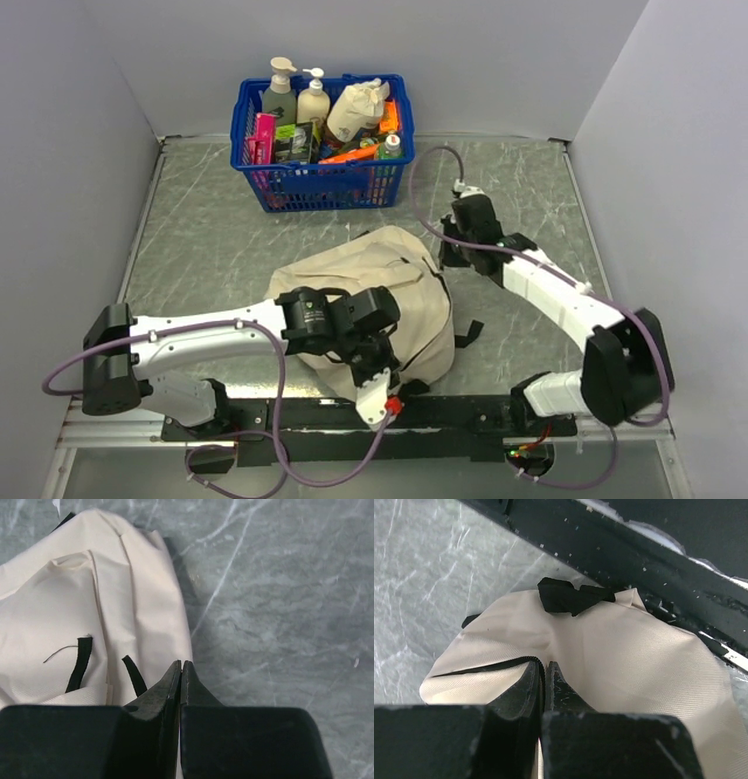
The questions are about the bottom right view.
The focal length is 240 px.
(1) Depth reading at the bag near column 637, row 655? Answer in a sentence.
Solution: Judging by eye, the bag near column 637, row 655 is 0.228 meters from the camera.
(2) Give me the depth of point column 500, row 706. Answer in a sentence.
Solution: Judging by eye, point column 500, row 706 is 0.079 meters from the camera.
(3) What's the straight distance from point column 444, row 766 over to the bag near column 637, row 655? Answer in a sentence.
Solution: The estimated distance from the bag near column 637, row 655 to point column 444, row 766 is 0.218 meters.
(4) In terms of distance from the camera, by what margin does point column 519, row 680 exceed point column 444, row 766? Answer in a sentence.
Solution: How much farther point column 519, row 680 is than point column 444, row 766 from the camera: 0.076 meters.
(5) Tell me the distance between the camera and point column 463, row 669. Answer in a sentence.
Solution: Relative to the camera, point column 463, row 669 sits at a depth of 0.176 meters.
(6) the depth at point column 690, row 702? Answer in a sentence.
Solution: The depth at point column 690, row 702 is 0.212 meters.
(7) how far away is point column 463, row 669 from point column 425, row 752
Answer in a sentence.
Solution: The segment joining point column 425, row 752 and point column 463, row 669 has a length of 0.156 meters.
